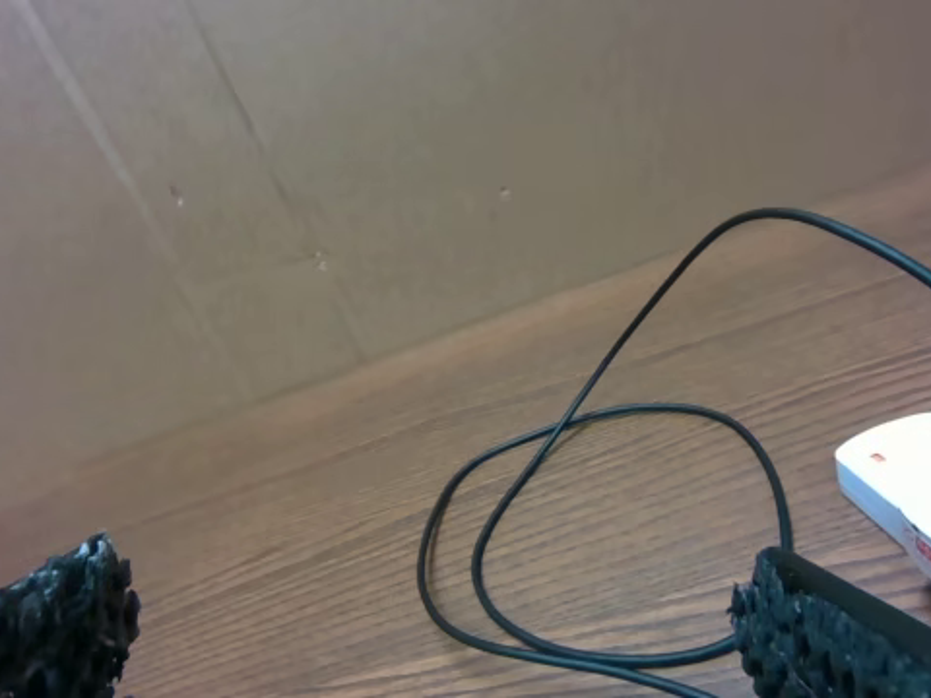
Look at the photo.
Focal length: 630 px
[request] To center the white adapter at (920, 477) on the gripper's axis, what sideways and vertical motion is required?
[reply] To center the white adapter at (920, 477) on the tool axis, the gripper moves 19.9 centimeters to the right and 8.8 centimeters down.
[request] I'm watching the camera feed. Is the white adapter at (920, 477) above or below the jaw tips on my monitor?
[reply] In the image, the white adapter at (920, 477) is above the jaw tips.
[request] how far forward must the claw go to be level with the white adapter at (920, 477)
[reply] The forward distance from the fingertips along the gripper's axis to the white adapter at (920, 477) is 14.5 centimeters.
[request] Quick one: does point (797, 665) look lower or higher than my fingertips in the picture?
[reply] In the picture, point (797, 665) appears lower than the fingertips.
